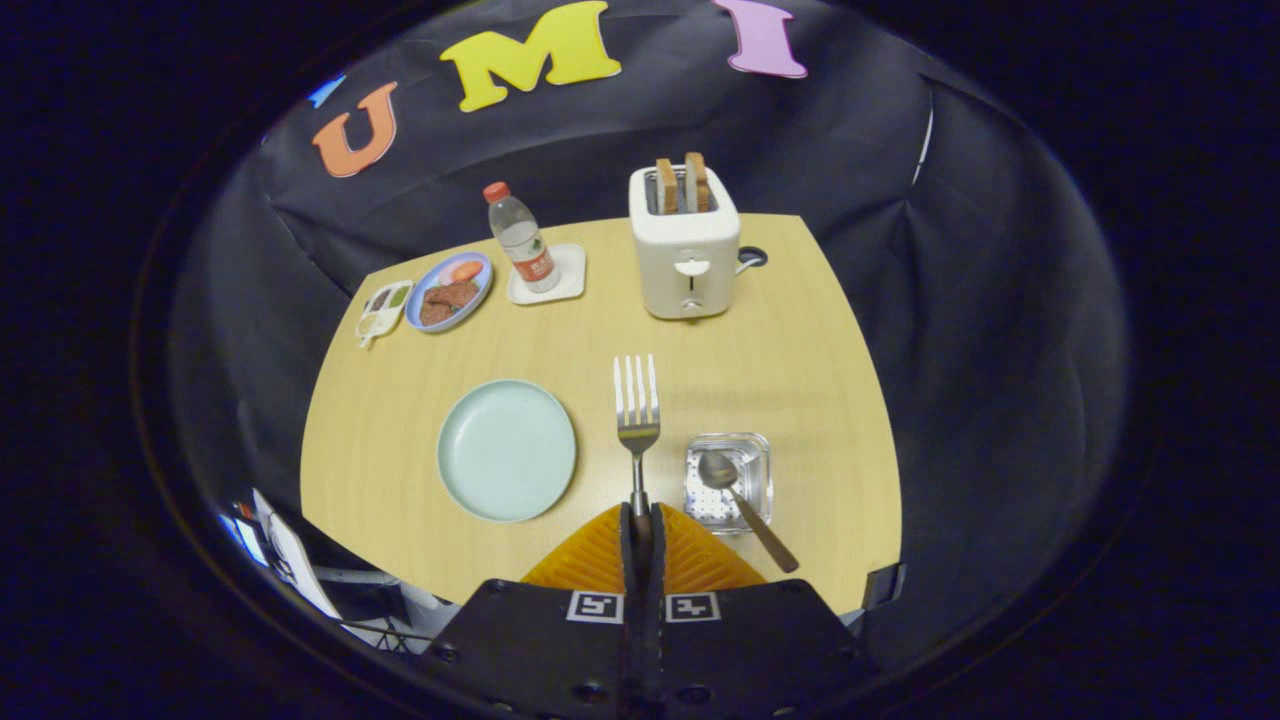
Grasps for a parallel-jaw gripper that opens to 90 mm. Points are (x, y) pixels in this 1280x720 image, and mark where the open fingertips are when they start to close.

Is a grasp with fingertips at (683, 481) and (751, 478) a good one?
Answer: Yes

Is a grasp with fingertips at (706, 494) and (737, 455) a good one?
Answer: Yes

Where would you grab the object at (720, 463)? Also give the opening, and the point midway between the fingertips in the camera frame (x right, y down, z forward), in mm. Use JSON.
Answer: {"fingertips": [[687, 472], [744, 474]], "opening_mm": 63, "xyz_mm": [73, 136, 331]}

